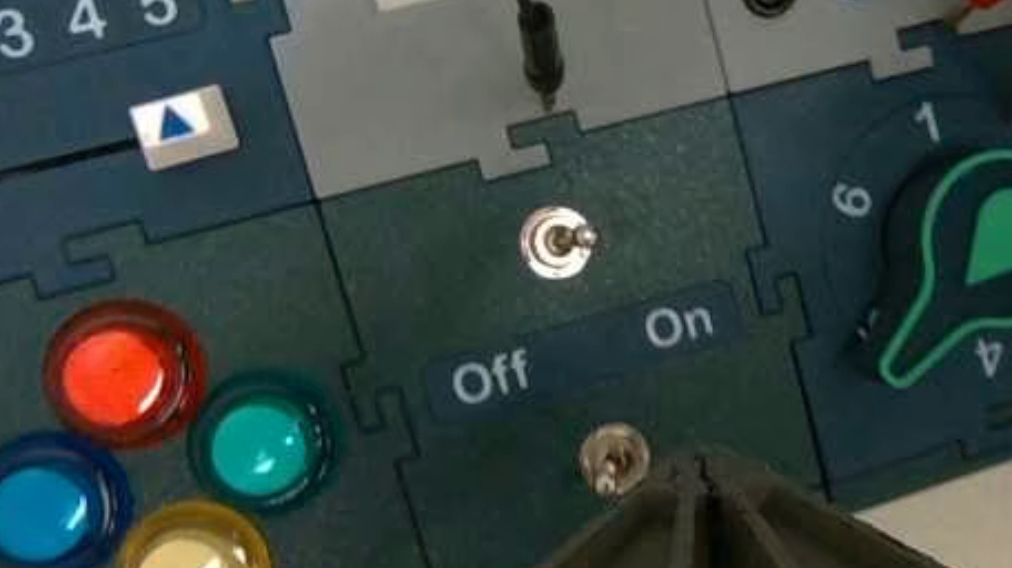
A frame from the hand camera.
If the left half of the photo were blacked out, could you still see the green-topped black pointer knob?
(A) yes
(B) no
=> (A)
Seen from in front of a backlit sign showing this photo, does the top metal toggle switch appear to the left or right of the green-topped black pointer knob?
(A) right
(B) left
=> (B)
